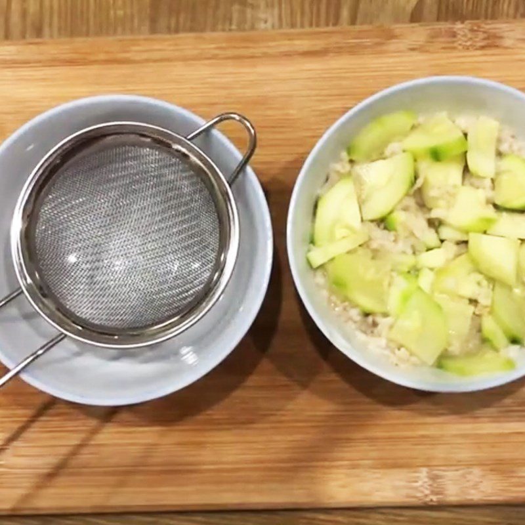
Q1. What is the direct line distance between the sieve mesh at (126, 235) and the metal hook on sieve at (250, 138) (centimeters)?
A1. 6.8

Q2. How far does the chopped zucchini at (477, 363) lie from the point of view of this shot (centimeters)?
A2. 50.0

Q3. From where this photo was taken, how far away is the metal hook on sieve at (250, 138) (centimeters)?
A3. 50.8

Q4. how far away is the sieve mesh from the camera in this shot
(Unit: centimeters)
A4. 51.9

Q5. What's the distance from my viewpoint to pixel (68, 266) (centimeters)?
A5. 52.2

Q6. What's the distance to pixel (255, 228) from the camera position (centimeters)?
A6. 51.0

